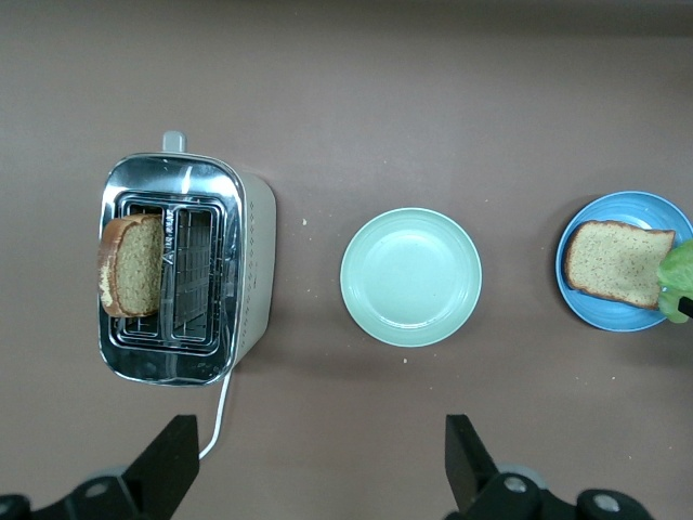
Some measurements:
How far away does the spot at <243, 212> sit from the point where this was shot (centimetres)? about 43.3 cm
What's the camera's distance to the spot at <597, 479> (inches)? about 25.2 in
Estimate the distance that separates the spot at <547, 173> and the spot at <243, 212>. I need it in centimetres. about 43.2 cm
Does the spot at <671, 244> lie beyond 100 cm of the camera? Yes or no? no
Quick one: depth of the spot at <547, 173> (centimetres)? about 59.6 cm
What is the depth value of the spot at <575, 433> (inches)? about 24.9 in
